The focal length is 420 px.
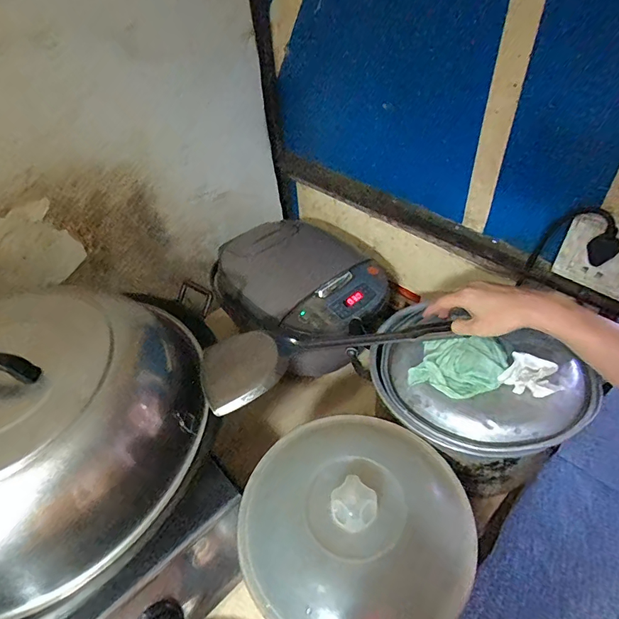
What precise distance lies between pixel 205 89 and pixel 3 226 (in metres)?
0.40

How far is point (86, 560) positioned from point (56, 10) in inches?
26.32

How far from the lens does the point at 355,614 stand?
37.3cm

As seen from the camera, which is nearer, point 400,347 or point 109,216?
point 400,347

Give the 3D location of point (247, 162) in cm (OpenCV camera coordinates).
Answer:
(-12.7, -30.0, 85.2)

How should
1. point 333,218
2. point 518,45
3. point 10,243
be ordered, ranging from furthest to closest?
point 333,218, point 10,243, point 518,45

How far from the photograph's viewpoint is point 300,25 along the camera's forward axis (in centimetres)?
69.5

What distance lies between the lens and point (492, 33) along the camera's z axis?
0.47 meters

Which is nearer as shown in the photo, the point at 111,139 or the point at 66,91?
the point at 66,91

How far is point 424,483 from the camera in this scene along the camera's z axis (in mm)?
466

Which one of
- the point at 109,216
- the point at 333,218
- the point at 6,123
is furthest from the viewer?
the point at 333,218

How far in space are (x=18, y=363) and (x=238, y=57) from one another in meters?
0.62

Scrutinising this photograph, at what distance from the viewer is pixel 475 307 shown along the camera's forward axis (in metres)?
0.50

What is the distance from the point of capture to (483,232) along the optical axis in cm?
64.5

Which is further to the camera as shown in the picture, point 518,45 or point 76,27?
point 76,27

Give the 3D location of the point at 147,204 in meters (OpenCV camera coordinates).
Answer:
(-0.290, -0.189, 0.745)

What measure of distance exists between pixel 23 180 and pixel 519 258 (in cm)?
73.3

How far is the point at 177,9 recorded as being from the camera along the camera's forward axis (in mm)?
665

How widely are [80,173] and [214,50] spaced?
1.022 feet

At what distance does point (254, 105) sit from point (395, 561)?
0.78 metres

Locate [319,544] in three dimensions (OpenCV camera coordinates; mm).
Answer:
(10, 234, 413)

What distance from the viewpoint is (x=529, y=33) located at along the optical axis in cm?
48.0

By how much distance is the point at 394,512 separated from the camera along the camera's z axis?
17.33 inches
